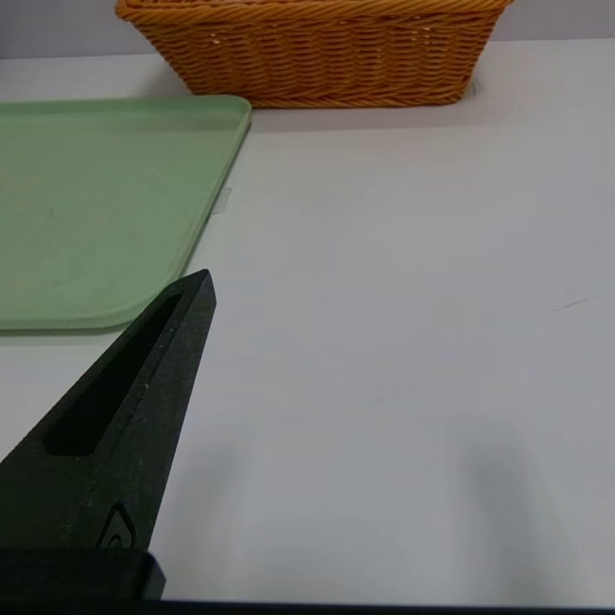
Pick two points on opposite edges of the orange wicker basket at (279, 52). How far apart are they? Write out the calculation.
True size ≈ 24.4 cm
Opposite edges: (161, 53), (480, 53)
Size in pixels = 480 - 161 = 319 px
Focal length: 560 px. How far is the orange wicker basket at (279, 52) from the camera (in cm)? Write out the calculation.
Depth = focal length × true size / size in pixels = 560 × 24.4 / 319 = 42.8 cm
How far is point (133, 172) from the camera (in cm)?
38.4
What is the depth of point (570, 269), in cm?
29.0
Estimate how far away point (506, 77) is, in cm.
49.9
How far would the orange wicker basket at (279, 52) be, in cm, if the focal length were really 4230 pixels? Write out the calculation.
Depth = focal length × true size / size in pixels = 4230 × 24.4 / 319 = 323.5 cm
